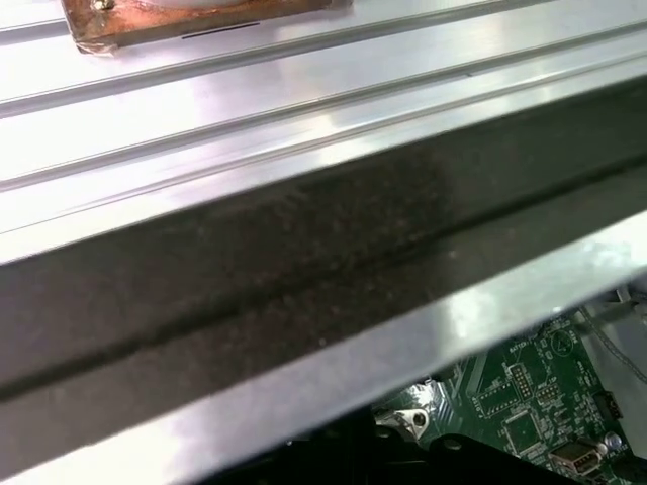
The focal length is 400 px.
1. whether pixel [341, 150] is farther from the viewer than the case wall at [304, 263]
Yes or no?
Yes
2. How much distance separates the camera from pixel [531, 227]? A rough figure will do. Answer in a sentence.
From the lens, pixel [531, 227] is about 4 cm away.
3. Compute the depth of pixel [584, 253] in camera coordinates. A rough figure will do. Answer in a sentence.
The range from the camera to pixel [584, 253] is 4 cm.
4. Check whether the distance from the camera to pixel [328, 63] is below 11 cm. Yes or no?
No
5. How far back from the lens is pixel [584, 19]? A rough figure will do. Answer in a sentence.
Pixel [584, 19] lies at roughly 26 cm from the camera.
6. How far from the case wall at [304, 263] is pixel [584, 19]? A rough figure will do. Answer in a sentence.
The distance separating pixel [584, 19] and the case wall at [304, 263] is roughly 33 cm.
